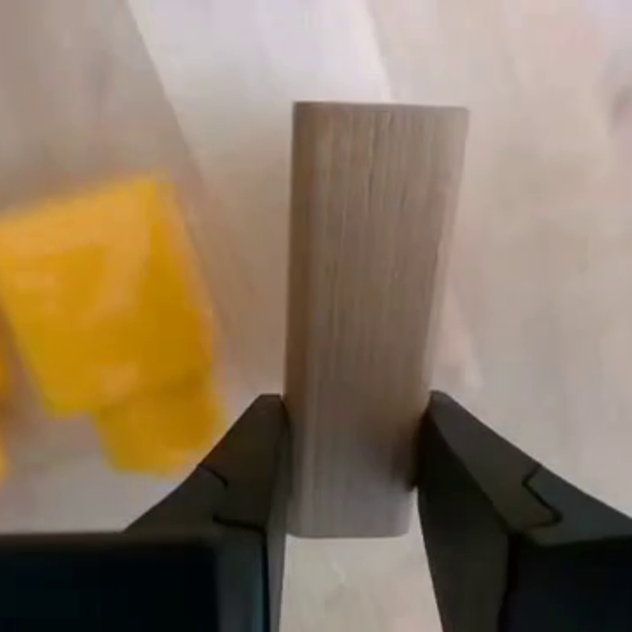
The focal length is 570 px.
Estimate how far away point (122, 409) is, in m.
0.108
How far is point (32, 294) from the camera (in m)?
0.098
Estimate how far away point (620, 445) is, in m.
0.156
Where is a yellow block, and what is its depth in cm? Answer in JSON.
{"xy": [88, 255], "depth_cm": 9.8}
